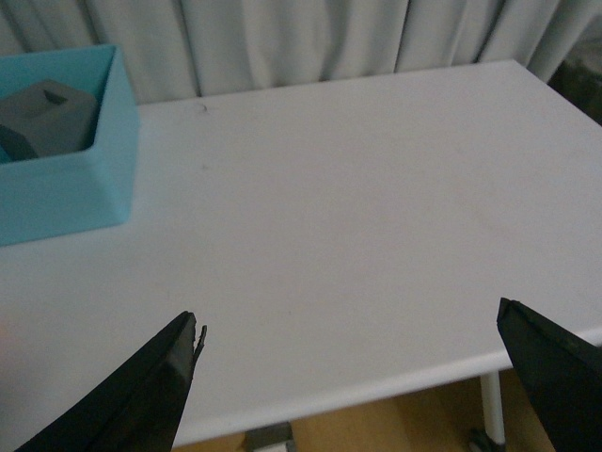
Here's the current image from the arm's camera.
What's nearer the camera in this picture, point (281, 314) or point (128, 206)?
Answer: Point (281, 314)
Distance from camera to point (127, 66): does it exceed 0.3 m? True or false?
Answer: True
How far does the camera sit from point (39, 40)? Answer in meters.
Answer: Approx. 0.478 m
